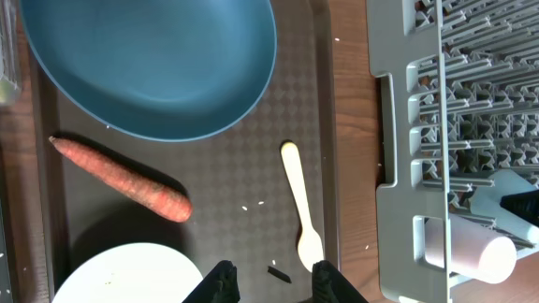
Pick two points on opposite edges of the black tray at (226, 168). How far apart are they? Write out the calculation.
True size ≈ 30.1 cm
Opposite edges: (40, 182), (334, 162)
Size in the image = √((334 - 40)² + (182 - 162)²) = 295 px
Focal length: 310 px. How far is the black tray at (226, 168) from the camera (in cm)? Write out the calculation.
Depth = focal length · true size / size in the image = 310 · 30.1 / 295 = 31.6 cm
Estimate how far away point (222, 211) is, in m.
0.324
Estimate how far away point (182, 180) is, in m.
0.305
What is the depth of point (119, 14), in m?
0.276
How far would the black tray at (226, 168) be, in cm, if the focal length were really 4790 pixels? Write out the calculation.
Depth = focal length · true size / size in the image = 4790 · 30.1 / 295 = 488.7 cm
